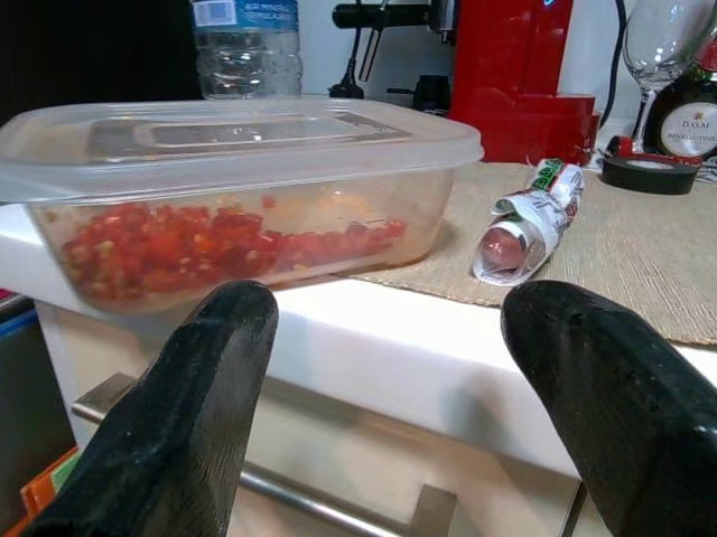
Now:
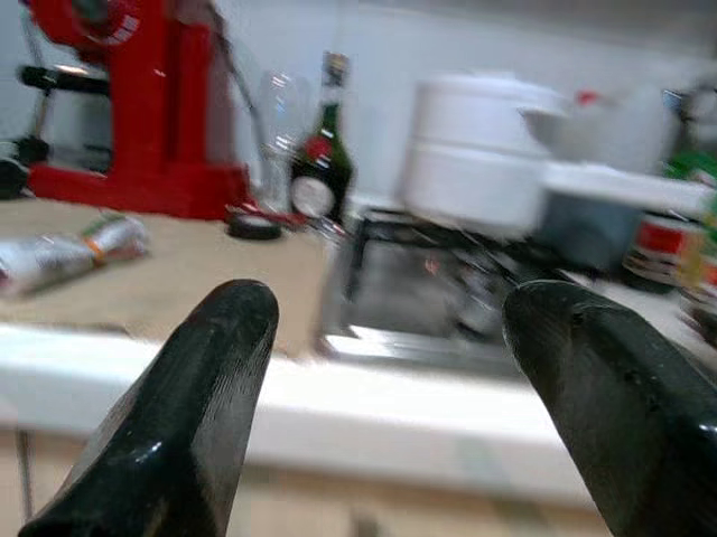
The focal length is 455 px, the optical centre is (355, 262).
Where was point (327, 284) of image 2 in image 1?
out of view
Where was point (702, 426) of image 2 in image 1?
on the gripper
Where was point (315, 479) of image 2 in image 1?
out of view
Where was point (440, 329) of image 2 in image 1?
out of view
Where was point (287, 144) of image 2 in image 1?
[666, 57]
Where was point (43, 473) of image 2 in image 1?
out of view
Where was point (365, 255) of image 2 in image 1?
out of view
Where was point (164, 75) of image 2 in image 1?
out of view
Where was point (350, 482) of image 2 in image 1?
out of view
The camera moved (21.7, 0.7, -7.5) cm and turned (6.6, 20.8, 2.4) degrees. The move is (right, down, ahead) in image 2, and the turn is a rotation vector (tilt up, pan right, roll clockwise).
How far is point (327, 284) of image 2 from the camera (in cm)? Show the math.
Match in image 1: out of view, so can't triangulate
Depth by eye ≈ 35.6 cm
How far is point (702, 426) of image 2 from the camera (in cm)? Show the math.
Match in image 1: it moves with the camera, so can't triangulate
Depth by eye ≈ 5.5 cm
